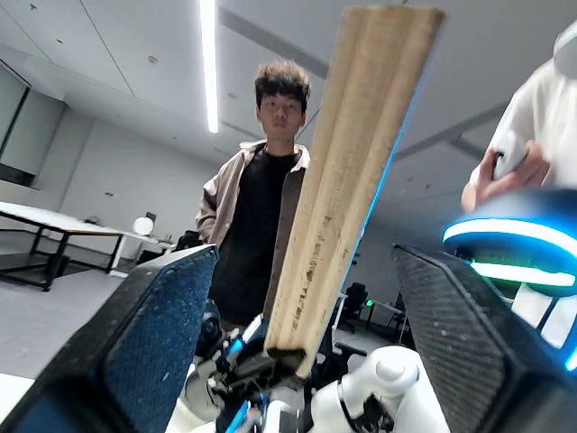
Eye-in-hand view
Looking at pixel (431,264) and pixel (391,385), the camera sits closer to pixel (431,264).
The estimated distance from pixel (160,302) to pixel (508,177) is 46.8 cm.
From the lens, pixel (170,335) is about 7.0 cm away.
Seen from the camera, pixel (508,177) lies at a depth of 38.6 cm.
From where the picture was taken, pixel (478,277) is about 6.5 cm away.
The real-world distance between pixel (146,292) and pixel (478,277) is approximately 7.7 cm.
Pixel (160,302) lies at roughly 6.5 cm from the camera.
Pixel (146,292) appears at a camera distance of 6.2 cm.
